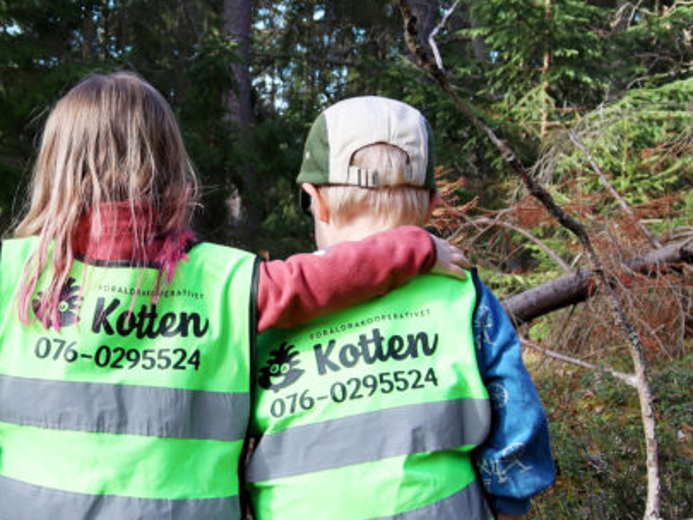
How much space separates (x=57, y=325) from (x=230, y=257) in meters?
0.53

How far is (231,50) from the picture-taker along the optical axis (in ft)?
51.7

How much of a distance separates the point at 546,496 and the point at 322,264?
3063mm

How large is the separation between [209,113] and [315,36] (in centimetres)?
969

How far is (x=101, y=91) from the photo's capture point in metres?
3.32

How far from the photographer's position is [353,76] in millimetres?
17028

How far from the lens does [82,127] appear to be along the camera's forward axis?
3267mm

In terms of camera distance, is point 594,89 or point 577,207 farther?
point 594,89

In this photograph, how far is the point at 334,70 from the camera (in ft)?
79.4

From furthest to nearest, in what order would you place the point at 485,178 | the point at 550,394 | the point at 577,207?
the point at 485,178 → the point at 550,394 → the point at 577,207

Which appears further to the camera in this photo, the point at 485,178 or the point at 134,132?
the point at 485,178

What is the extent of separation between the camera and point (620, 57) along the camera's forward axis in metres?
15.3

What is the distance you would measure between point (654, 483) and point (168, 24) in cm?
1813

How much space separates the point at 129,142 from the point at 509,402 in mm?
1257

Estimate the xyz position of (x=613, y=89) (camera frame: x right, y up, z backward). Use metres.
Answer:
(3.12, 2.06, -15.22)

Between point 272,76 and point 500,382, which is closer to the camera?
point 500,382

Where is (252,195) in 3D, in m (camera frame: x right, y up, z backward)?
(-1.27, 0.86, -15.61)

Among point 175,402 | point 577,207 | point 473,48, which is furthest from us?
point 473,48

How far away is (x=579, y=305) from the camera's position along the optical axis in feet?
20.4

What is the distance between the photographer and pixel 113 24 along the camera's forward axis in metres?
19.8

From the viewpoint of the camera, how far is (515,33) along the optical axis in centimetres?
1402

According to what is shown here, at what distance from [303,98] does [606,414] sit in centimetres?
1278

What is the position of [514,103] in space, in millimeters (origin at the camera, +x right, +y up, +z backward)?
(1857, 1810, -14285)
